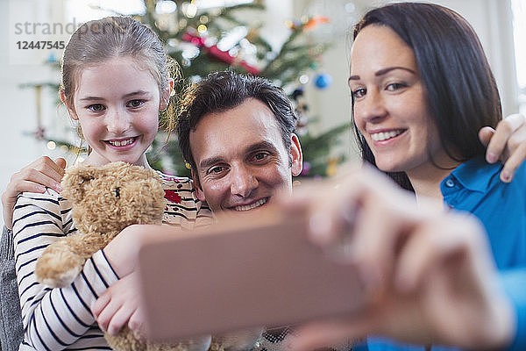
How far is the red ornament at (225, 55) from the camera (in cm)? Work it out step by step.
Edge pixels: (183, 34), (258, 74)
Physical size ≈ 35.8 cm
Size in the image = sqrt((258 - 183)^2 + (74 - 34)^2) = 85 px
Focal length ≈ 560 px
Distance from the camera = focal length * physical size / size in the image = 560 * 35.8 / 85 = 235.9 cm
